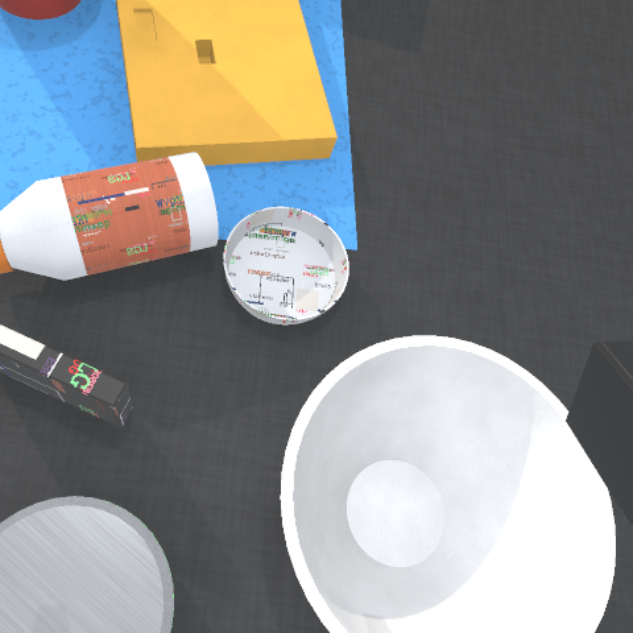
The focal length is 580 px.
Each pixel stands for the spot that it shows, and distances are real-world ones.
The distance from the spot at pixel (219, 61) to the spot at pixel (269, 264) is 13.5 centimetres.
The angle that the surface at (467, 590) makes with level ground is 55 degrees.
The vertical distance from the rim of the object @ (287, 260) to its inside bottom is 1.4 centimetres.
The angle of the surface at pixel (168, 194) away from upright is 72 degrees.
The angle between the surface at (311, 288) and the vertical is 90 degrees.
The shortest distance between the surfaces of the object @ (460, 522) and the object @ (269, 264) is 5.3 centimetres.
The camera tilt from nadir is 26 degrees.
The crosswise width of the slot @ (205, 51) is 1.0 centimetres.
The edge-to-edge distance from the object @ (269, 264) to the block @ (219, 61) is 4.4 centimetres.
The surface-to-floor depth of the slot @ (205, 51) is 1.3 centimetres.
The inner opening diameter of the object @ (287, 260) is 6.7 centimetres.
